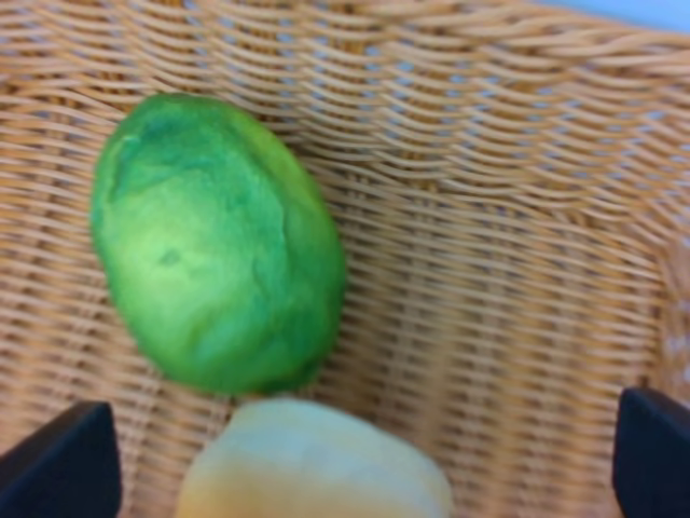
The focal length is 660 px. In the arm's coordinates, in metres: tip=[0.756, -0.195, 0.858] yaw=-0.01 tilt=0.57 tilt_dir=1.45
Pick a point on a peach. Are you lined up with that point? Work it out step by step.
Peach: pixel (313, 459)
Where the gripper would land: (337, 409)
Error right in the picture ≈ -0.007 m
Error up in the picture ≈ -0.011 m
Picture right, in the arm's axes = (cos(yaw), sin(yaw)) = (cos(-0.01), sin(-0.01)) = (1.000, -0.010)
Picture up, in the arm's axes = (-sin(yaw), cos(yaw)) = (0.010, 1.000)
Move = error right * picture right + error up * picture up = -0.007 * (1.000, -0.010) + (-0.011) * (0.010, 1.000) = (-0.007, -0.011) m
New position = tip + move = (0.756, -0.195) + (-0.007, -0.011) = (0.749, -0.206) m
Distance to move = sqrt((-0.007)^2 + (-0.011)^2) = 0.013 m
Lined up (within 0.02 m)? 0.013 < 0.02, so yes
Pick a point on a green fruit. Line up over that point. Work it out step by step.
Green fruit: pixel (216, 244)
Where the gripper would land: (337, 409)
Error right in the picture ≈ -0.031 m
Error up in the picture ≈ 0.041 m
Picture right, in the arm's axes = (cos(yaw), sin(yaw)) = (cos(-0.01), sin(-0.01)) = (1.000, -0.010)
Picture up, in the arm's axes = (-sin(yaw), cos(yaw)) = (0.010, 1.000)
Move = error right * picture right + error up * picture up = -0.031 * (1.000, -0.010) + 0.041 * (0.010, 1.000) = (-0.031, 0.041) m
New position = tip + move = (0.756, -0.195) + (-0.031, 0.041) = (0.725, -0.154) m
Distance to move = sqrt((-0.031)^2 + 0.041^2) = 0.051 m
Lined up already (within 0.02 m)? 0.051 >= 0.02, so no
